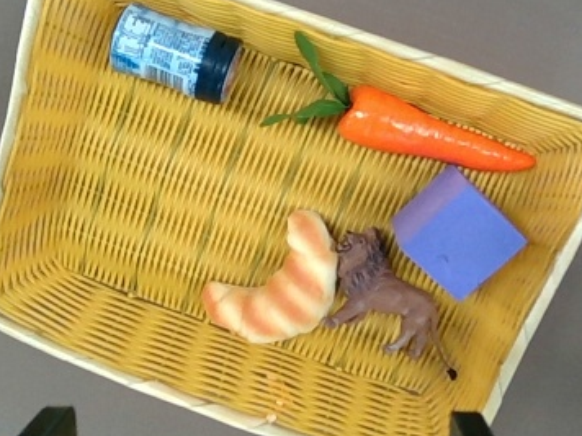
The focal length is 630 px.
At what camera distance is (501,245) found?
414 millimetres

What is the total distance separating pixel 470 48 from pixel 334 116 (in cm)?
10.8

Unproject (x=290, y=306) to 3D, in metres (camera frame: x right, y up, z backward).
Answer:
(0.000, -0.065, -0.470)

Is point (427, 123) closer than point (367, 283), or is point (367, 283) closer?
point (427, 123)

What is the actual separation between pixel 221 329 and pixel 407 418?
164 millimetres

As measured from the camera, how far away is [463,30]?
1.441ft

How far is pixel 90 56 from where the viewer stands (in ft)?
1.496

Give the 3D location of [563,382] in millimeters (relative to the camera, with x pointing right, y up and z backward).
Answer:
(219, -133, -505)

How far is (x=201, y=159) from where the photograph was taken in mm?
482

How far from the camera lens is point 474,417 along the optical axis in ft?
0.463

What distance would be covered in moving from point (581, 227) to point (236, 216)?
0.811 feet

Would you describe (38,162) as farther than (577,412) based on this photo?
No

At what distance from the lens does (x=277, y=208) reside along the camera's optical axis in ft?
1.595

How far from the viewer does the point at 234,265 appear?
50.3cm

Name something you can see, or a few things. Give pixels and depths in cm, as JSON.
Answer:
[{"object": "woven basket", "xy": [30, 142], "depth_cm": 44.9}]

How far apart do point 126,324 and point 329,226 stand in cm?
17.6

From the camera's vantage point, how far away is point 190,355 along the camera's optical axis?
0.497 m
